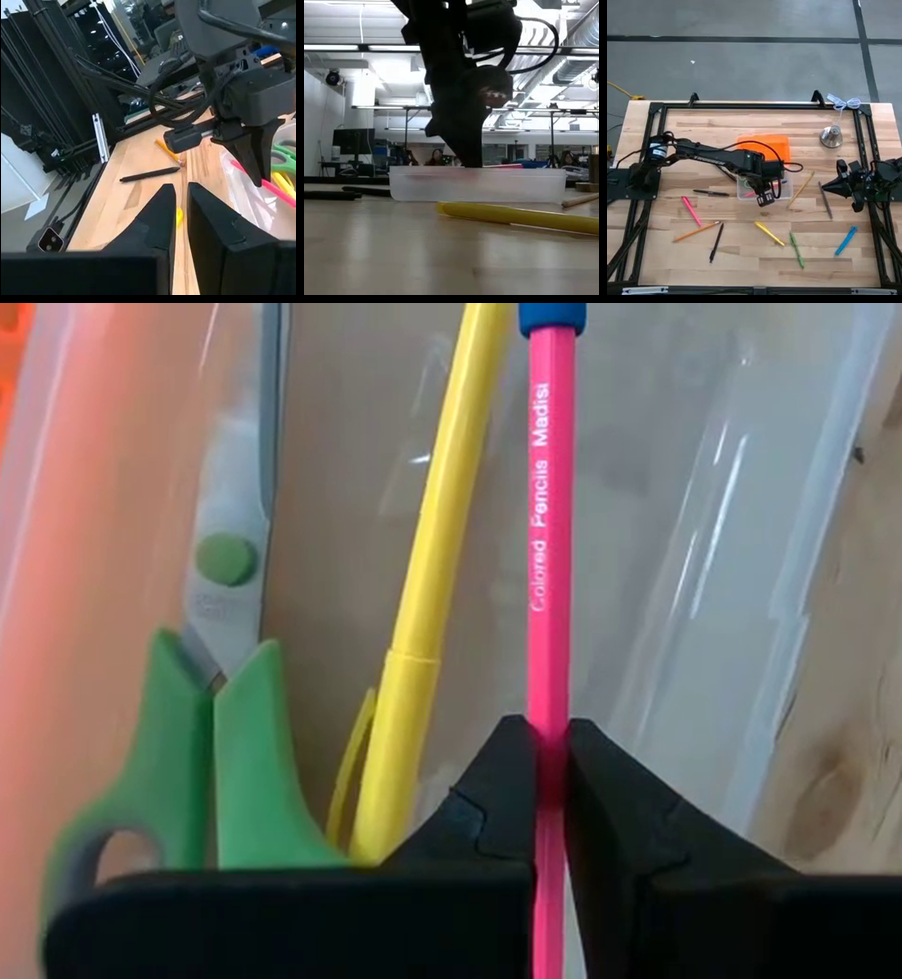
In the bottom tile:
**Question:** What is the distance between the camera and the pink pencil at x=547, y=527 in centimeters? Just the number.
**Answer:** 9.3

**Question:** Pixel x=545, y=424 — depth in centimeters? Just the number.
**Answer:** 9.1

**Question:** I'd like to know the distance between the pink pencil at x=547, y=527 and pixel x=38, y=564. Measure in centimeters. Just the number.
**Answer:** 10.1

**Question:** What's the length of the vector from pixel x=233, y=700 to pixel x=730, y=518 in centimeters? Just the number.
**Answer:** 11.8

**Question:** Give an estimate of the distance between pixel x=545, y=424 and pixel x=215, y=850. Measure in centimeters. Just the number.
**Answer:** 10.2

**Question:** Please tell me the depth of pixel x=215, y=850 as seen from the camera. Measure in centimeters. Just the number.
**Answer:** 12.5

